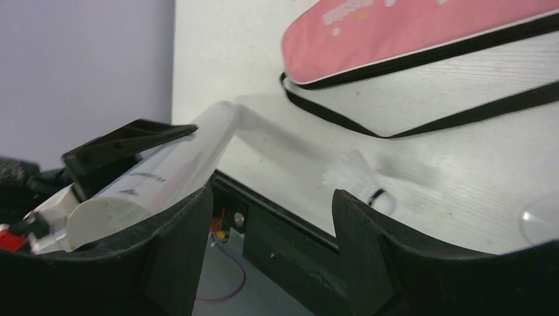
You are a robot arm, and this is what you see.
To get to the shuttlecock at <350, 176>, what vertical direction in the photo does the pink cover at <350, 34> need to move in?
Down
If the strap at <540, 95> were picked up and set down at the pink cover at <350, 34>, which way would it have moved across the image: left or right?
Left
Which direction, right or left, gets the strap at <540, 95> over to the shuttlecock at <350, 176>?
Left
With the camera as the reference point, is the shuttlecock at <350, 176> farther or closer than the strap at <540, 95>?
Farther
